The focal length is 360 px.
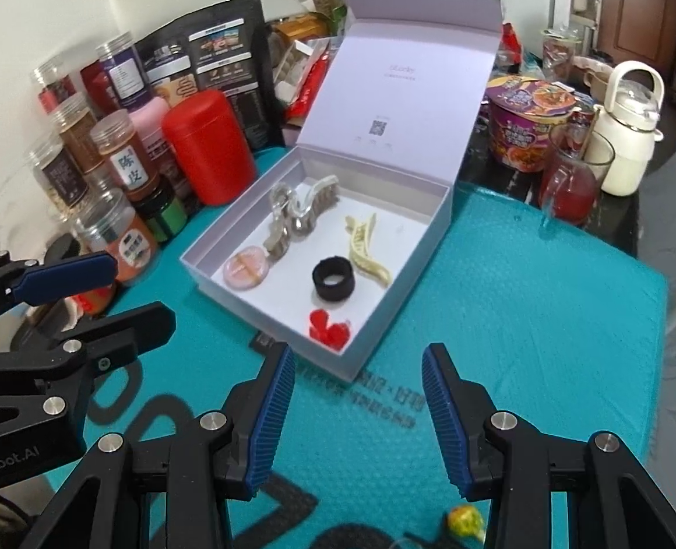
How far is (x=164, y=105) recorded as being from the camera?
17.78 inches

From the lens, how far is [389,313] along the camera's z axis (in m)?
0.338

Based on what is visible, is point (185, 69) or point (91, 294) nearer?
point (91, 294)

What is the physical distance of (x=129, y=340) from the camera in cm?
11.2

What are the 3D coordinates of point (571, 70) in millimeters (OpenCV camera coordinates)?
(509, -444, 567)

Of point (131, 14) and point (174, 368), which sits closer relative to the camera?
point (174, 368)

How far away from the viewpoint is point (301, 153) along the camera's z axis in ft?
1.560

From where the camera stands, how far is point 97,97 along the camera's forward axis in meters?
0.438

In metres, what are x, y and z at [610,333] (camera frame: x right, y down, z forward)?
(0.274, 0.064, 0.284)

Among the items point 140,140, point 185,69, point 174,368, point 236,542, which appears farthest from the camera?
point 185,69

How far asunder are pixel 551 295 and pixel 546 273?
2.8cm

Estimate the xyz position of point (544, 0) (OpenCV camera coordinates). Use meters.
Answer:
(0.523, -0.704, 0.607)

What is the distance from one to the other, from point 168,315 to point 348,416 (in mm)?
217

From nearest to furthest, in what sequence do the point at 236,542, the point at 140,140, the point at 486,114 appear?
the point at 236,542 → the point at 140,140 → the point at 486,114

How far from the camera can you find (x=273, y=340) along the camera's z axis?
365 millimetres

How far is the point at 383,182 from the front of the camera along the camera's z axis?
1.407 ft

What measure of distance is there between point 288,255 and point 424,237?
167mm

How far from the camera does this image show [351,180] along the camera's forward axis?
18.04 inches

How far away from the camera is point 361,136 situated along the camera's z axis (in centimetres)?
42.1

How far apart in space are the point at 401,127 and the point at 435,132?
0.138 feet

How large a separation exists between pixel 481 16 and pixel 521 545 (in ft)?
1.598

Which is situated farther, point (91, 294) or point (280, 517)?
point (91, 294)

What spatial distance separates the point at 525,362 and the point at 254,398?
0.955 ft
